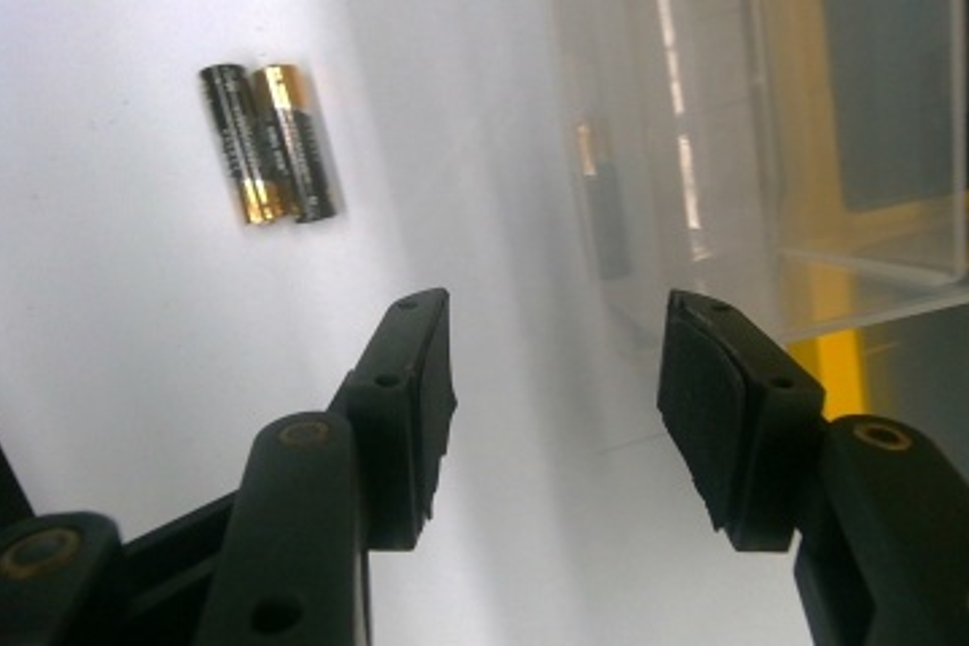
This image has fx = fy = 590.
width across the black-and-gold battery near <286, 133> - 0.6 inches
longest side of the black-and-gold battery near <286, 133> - 1.9 inches
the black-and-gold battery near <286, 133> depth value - 7.3 inches
